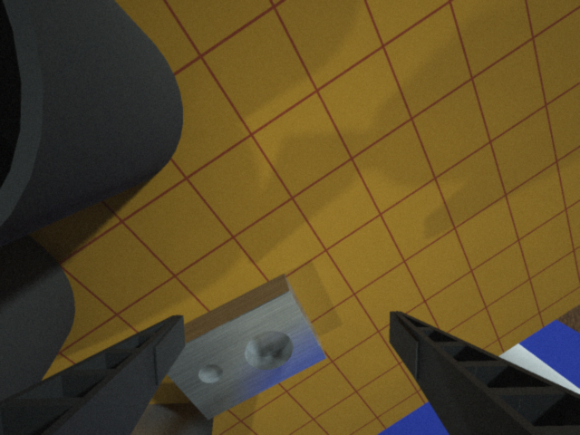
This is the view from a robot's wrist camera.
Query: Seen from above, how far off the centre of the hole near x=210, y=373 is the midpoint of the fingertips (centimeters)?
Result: 7
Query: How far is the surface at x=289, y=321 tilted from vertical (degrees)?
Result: 90
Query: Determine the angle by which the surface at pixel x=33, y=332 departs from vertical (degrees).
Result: 5
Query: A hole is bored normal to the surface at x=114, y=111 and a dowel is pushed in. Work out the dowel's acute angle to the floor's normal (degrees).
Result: 90
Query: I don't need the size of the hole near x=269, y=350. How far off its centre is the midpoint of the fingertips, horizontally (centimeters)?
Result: 4
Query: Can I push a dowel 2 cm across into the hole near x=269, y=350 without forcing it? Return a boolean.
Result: True
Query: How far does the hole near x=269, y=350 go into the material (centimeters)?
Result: 1
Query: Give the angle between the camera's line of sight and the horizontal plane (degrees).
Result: 70
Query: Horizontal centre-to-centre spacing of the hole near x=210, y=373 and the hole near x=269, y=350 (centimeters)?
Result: 4
